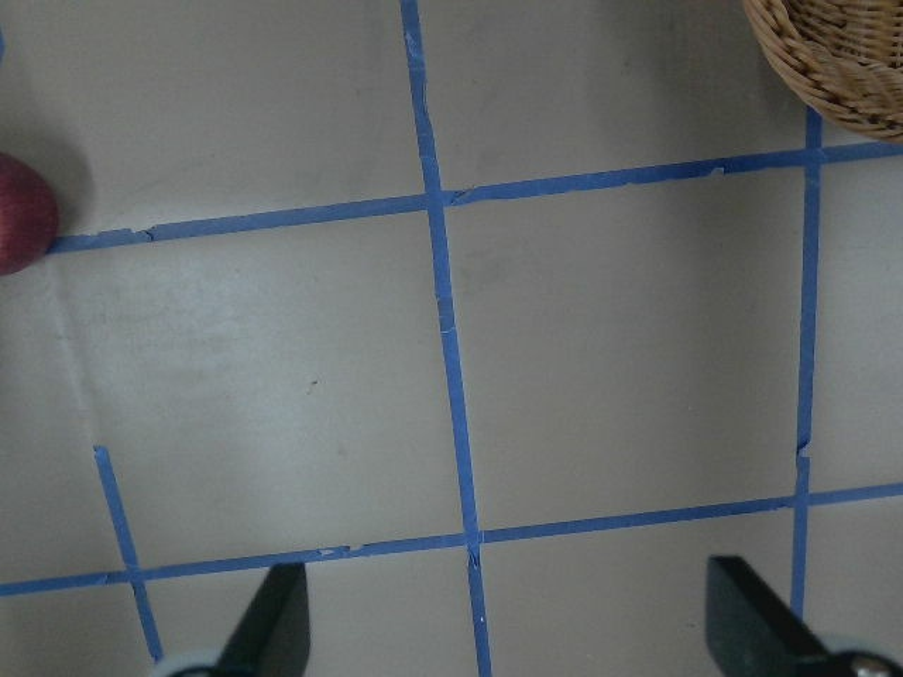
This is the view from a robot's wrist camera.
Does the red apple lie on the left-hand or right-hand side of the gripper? Left.
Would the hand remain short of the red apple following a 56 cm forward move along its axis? Nope.
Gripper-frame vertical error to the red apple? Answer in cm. Up by 10.4 cm.
